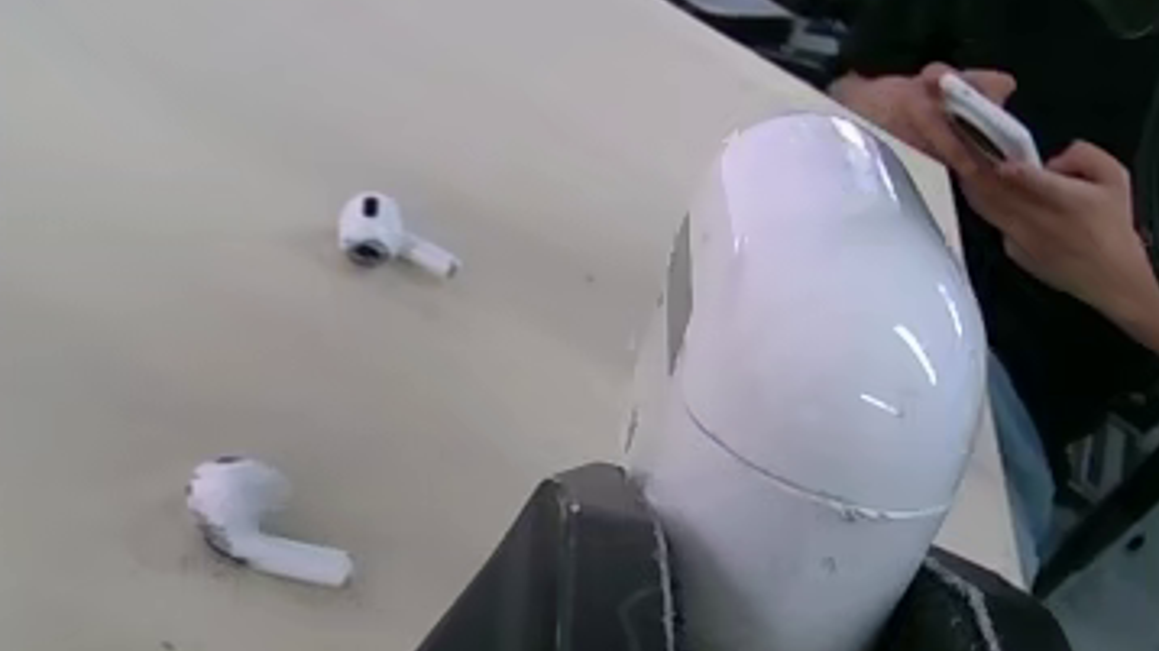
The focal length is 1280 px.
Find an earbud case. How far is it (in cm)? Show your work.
Position in the image: (804, 422)
Endpoints: (638, 402), (956, 490)
Span in pixels = √((956 - 638)² + (490 - 402)²) = 330 px
Real span ≈ 2.1 cm
Distance from the camera = focal length · real span / span in pixels = 1280 · 2.1 / 330 = 8.1 cm
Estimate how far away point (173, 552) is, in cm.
22.0
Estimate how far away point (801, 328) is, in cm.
7.6
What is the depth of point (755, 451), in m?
0.08
